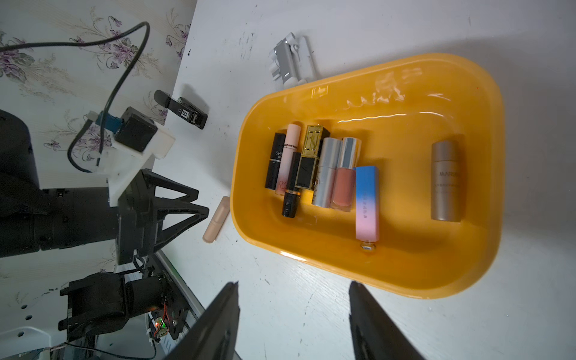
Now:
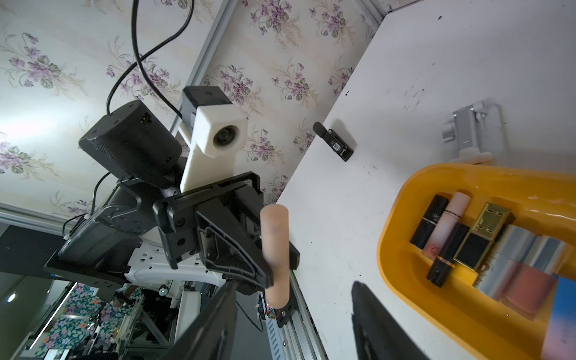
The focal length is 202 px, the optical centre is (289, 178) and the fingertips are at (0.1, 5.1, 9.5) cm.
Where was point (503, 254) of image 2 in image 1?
[324, 166]
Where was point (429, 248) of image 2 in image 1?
[279, 186]
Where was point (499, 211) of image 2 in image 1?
[316, 129]
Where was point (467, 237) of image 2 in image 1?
[300, 161]
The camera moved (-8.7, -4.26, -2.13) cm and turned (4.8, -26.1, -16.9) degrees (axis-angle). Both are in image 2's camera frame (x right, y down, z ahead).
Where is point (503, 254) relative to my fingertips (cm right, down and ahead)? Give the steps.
Same point in image 1: (324, 166)
Lens distortion: small
Without the rotation = (324, 166) rotated by (-4.8, 26.1, 16.9) degrees = (434, 211)
Parallax in x = 434 - 503 = -69 px
Pixels from centre = 434 - 289 = 145 px
Depth = (focal length × move right - pixels from centre × move ahead) / parallax = (202 × (-8.7) - 145 × (-2.13)) / (-69) = (-1757.4 - (-308.85)) / (-69) = -1448.55 / (-69) = 21.0 cm
Right of the camera ≈ 22.3 cm
Down from the camera ≈ 7.4 cm
Offset = (right, down, depth) - fingertips = (22.3, 7.4, 21.0) - (0.1, 5.1, 9.5) = (22.2, 2.3, 11.5) cm
Between the fingers? no
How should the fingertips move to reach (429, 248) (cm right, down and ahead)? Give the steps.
Same point in image 1: (279, 186)
Lens distortion: small
Without the rotation = (279, 186) rotated by (-4.8, 26.1, 16.9) degrees = (370, 215)
Parallax in x = 370 - 429 = -59 px
Pixels from centre = 370 - 289 = 81 px
Depth = (focal length × move right - pixels from centre × move ahead) / parallax = (202 × (-8.7) - 81 × (-2.13)) / (-59) = (-1757.4 - (-172.53)) / (-59) = -1584.87 / (-59) = 26.9 cm
Right of the camera ≈ 18.7 cm
Down from the camera ≈ 8.7 cm
Offset = (right, down, depth) - fingertips = (18.7, 8.7, 26.9) - (0.1, 5.1, 9.5) = (18.6, 3.6, 17.4) cm
Between the fingers? no
